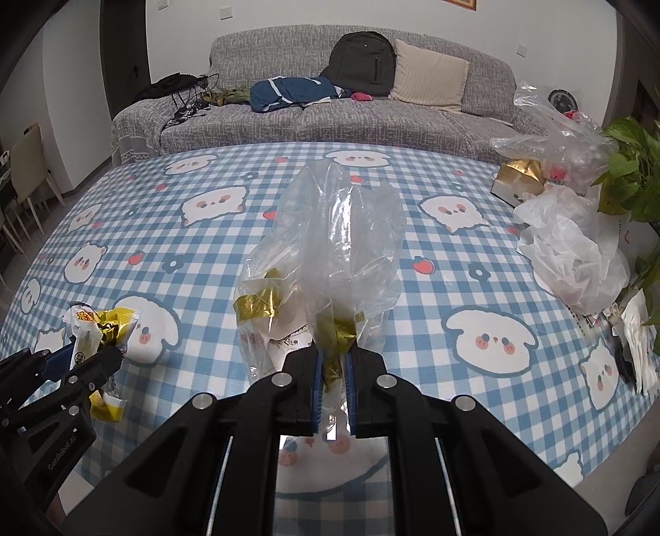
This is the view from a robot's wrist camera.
How far off is the point at (435, 159) from whoever took this picture? I need it in inches.
17.7

The point at (543, 262) further away than the point at (348, 295)?
yes

Camera distance of the point at (338, 351)? I need it in inches.
3.9

If I'm looking through this camera, how far away is the point at (507, 382)? I need it in inches.
6.7

